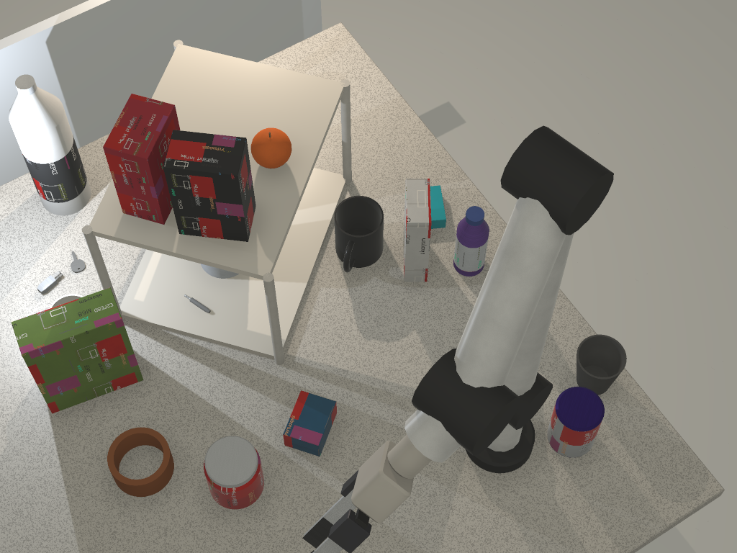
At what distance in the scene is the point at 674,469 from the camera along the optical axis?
6.502 feet

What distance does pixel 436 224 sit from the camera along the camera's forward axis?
7.200ft

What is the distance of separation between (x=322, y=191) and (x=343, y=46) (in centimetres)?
34.1

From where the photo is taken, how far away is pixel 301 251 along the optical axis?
216.9 centimetres

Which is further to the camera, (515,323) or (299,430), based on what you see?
(299,430)

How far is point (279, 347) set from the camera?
6.631 feet

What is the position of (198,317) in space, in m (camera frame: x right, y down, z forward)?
(-0.281, 0.067, 2.105)

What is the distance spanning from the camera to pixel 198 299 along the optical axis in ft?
6.96

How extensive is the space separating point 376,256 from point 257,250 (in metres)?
0.34

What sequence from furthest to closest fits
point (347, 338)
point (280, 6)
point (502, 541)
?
point (280, 6) > point (347, 338) > point (502, 541)

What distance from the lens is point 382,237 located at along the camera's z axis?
2140mm

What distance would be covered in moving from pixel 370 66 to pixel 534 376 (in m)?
0.85

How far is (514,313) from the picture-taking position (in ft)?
4.54

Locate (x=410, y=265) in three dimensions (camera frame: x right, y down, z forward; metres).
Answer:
(0.070, -0.018, 2.104)

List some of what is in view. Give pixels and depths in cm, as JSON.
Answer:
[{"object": "mug", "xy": [358, 222], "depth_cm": 219.1}]

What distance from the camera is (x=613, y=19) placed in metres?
3.25

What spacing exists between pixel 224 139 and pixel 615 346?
70.6 centimetres

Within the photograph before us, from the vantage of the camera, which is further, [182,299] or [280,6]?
[280,6]
